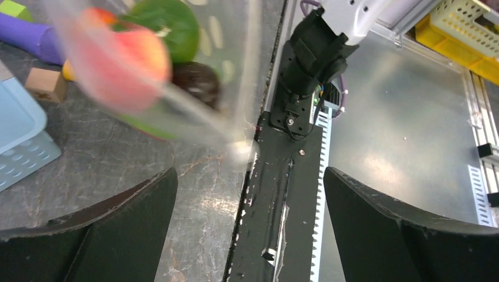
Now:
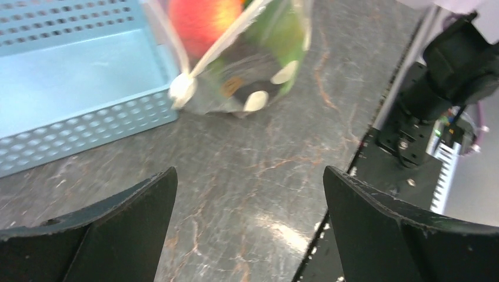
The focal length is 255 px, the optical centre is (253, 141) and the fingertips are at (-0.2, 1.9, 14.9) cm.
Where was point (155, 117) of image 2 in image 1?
[30, 163]
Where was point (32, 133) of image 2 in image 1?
out of view
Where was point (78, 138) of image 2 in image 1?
out of view
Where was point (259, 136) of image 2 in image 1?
[161, 147]
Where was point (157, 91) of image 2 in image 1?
[25, 140]
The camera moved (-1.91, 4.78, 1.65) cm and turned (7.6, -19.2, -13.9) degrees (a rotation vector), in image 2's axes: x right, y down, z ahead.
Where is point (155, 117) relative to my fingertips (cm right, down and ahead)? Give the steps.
In image 1: (30, 163)
Lens distortion: small
Corrected for the turn = (30, 163) rotated by (-7.6, 19.2, 13.9) degrees = (146, 155)
Disparity in y = 155 − 117 = 38 px
Pixels from centre = 155 − 141 = 14 px
Depth = (focal length × move down − pixels from centre × move ahead) ÷ disparity = (255 × 4.78 − 14 × 1.65) ÷ 38 = (1218.9 − 23.1) ÷ 38 = 1195.8 ÷ 38 = 31.5 cm
Right of the camera ≈ -12.3 cm
Down from the camera ≈ -3.1 cm
Offset = (right, down, depth) − fingertips = (-12.3, -3.1, 31.5) − (-0.2, 1.9, 14.9) = (-12.1, -5.0, 16.6) cm
Between the fingers? no
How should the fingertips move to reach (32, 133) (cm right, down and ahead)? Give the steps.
In image 1: out of view, so can't triangulate
Depth by eye ≈ 24.7 cm
Right of the camera ≈ -21.7 cm
Down from the camera ≈ -0.9 cm
Offset = (right, down, depth) − fingertips = (-21.7, -0.9, 24.7) − (-0.2, 1.9, 14.9) = (-21.5, -2.8, 9.8) cm
Between the fingers? no
